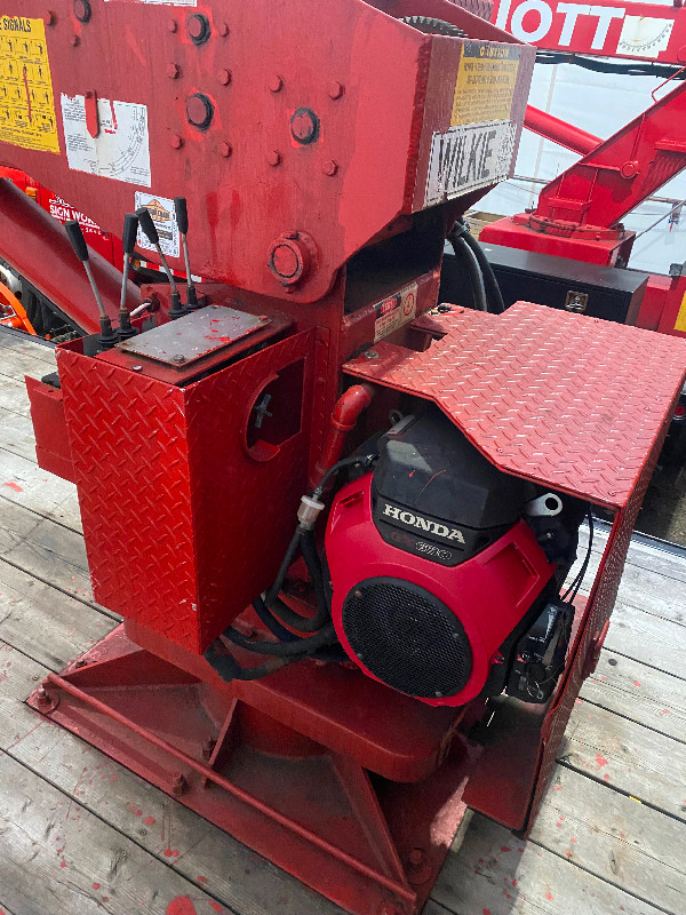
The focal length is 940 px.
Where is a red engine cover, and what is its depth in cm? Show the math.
Pixel: (459, 586)
Edge pixels: (326, 538), (525, 613)
Apparent size = √((525 - 326)² + (613 - 538)²) = 213 px
Physical size ≈ 33.9 cm
Depth = focal length · physical size / apparent size = 940 · 33.9 / 213 = 149.6 cm
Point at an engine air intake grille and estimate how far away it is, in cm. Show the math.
Pixel: (407, 637)
Edge pixels: (349, 591), (464, 684)
Apparent size = √((464 - 349)² + (684 - 591)²) = 148 px
Physical size ≈ 24.0 cm
Depth = focal length · physical size / apparent size = 940 · 24.0 / 148 = 152.4 cm
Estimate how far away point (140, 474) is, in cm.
153.3
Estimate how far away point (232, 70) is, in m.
1.494
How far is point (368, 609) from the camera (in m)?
1.536
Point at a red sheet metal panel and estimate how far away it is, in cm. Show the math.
Pixel: (183, 487)
Edge pixels: (183, 387), (183, 645)
Apparent size = 645 - 387 = 258 px
Physical size ≈ 43.3 cm
Depth = focal length · physical size / apparent size = 940 · 43.3 / 258 = 157.8 cm
